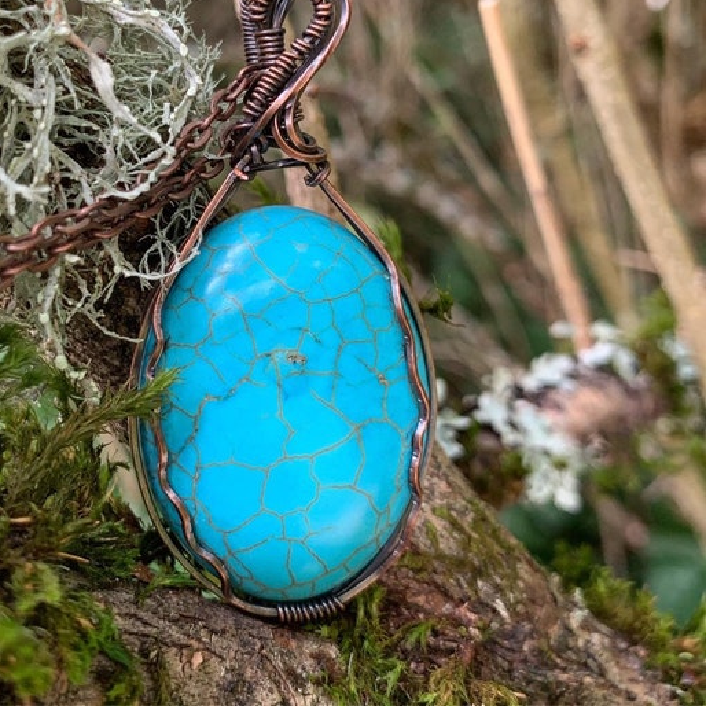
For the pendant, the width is 3 centimeters.
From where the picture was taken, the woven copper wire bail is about 13 centimeters away.
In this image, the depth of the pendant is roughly 12 centimeters.
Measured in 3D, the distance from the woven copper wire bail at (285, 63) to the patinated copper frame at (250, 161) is 1 centimeter.
